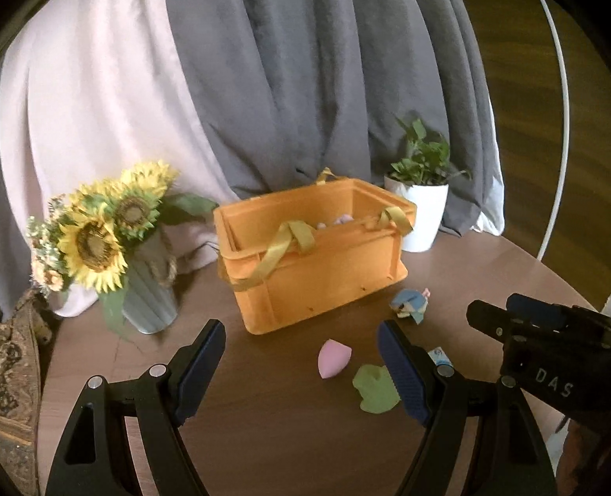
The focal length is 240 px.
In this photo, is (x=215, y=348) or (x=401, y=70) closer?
(x=215, y=348)

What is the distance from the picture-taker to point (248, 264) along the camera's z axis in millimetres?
267

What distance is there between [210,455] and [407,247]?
0.505 meters

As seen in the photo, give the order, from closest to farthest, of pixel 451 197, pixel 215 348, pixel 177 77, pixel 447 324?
pixel 215 348 < pixel 447 324 < pixel 177 77 < pixel 451 197

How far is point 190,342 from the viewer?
1.066 feet

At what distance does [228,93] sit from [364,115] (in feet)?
0.862

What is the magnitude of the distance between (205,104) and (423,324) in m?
0.553

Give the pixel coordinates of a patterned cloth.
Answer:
(10, 364)

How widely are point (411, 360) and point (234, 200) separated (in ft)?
1.593

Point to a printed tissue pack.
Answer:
(439,355)

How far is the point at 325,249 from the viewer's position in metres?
0.301

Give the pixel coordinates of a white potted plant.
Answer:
(420, 216)

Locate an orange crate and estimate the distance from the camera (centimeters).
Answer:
[320, 267], 32.4 centimeters

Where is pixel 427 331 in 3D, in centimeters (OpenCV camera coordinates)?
(18.0, 12.1, 30.7)

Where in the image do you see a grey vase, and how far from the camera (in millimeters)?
(146, 291), 299 millimeters

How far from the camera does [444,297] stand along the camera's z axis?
14.26 inches

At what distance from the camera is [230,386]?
0.261 metres

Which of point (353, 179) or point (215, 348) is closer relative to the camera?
point (215, 348)

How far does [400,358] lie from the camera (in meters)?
0.082

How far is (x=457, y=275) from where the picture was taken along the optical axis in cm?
40.6

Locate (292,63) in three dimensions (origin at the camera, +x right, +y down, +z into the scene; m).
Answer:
(-0.022, -0.347, 0.353)

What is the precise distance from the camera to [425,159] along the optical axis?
1.309 ft

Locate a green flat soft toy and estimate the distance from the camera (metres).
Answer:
[375, 389], 0.216 metres
